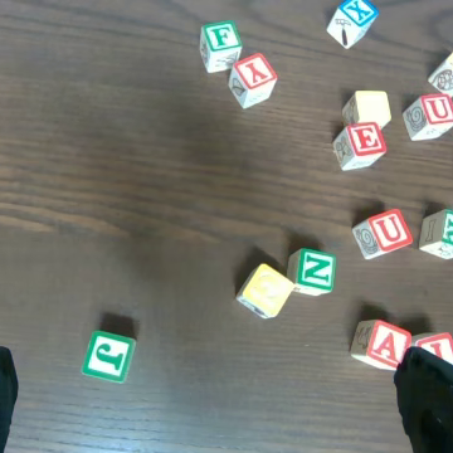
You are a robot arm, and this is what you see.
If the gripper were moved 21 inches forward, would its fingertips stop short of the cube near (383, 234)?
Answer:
No.
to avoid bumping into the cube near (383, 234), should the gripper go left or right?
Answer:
left
